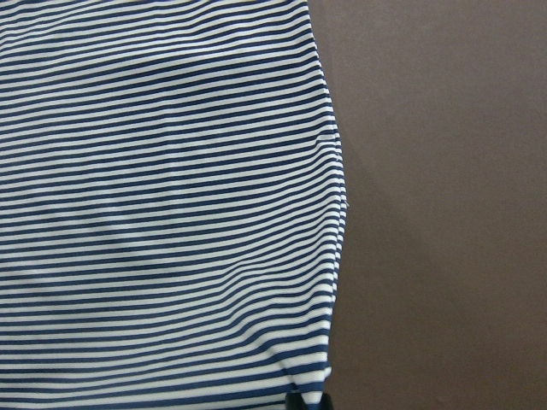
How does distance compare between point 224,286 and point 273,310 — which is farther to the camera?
point 224,286

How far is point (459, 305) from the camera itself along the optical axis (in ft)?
0.76

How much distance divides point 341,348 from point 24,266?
0.21 metres

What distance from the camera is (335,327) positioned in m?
0.24

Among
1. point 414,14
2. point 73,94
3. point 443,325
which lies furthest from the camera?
point 73,94

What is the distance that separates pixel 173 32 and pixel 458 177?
0.21m

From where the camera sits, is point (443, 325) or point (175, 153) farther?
point (175, 153)

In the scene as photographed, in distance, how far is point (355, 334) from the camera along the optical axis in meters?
0.24

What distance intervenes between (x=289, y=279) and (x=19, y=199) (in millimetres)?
194

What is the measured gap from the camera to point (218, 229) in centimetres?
25.1

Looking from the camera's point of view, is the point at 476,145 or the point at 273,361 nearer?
the point at 273,361

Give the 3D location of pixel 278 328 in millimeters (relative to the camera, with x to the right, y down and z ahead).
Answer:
(2, 65, 205)

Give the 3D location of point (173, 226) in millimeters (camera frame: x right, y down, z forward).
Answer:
(-65, 15, 254)

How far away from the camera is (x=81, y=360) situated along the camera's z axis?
0.24 m

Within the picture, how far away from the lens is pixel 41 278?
25.7 cm

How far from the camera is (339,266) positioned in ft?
0.79

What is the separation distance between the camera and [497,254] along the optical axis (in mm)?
231

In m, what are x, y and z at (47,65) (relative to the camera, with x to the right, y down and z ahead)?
(-0.165, -0.101, 0.286)

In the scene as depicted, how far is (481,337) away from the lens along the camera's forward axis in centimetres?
22.6

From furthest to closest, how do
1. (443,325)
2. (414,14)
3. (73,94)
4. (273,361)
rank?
(73,94)
(414,14)
(443,325)
(273,361)

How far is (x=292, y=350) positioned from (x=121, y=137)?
0.18 m

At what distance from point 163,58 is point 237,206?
0.12 m

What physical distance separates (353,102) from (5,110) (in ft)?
0.81
